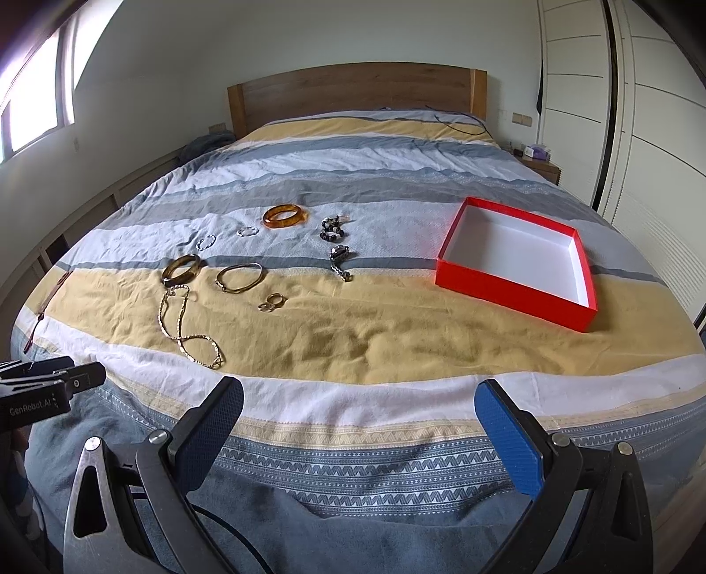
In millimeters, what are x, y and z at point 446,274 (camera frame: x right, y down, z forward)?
(99, -30, 297)

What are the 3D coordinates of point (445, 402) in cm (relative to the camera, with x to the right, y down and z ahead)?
(6.8, 8.0, 19.8)

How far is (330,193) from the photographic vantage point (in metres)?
0.546

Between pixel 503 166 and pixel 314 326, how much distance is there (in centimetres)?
89.3

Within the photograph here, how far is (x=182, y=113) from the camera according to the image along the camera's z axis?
1.440 meters

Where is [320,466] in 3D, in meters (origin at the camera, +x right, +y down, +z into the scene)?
(-0.028, 0.119, 0.168)

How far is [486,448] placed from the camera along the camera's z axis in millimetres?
158

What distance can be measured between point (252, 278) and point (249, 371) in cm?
14.6

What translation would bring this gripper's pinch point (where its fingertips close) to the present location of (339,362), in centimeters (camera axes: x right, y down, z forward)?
(-1.9, 2.0, 11.5)

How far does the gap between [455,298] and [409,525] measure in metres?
0.232

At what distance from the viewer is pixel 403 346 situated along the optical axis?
250 mm

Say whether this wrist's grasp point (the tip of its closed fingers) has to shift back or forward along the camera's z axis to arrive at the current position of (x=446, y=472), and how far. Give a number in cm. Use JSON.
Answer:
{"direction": "forward", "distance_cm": 2.4}

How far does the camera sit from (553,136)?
128.7cm

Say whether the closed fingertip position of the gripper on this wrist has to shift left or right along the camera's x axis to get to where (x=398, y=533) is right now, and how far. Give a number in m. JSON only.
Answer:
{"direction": "right", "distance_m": 0.024}

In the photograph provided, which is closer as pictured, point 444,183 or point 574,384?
point 574,384

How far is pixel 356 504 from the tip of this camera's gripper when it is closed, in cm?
10.4

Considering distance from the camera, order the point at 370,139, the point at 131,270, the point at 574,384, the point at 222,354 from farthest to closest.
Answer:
the point at 370,139 → the point at 131,270 → the point at 222,354 → the point at 574,384

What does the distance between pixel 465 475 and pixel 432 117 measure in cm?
168.5

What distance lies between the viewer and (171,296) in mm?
317

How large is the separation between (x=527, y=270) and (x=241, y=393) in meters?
0.372

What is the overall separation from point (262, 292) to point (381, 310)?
0.147 meters

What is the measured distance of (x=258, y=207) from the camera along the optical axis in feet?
1.697

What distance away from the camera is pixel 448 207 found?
461 millimetres

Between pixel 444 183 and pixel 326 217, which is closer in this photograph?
pixel 326 217

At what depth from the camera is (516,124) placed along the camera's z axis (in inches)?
57.52

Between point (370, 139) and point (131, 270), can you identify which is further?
point (370, 139)

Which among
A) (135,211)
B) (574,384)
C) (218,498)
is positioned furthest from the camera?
(135,211)
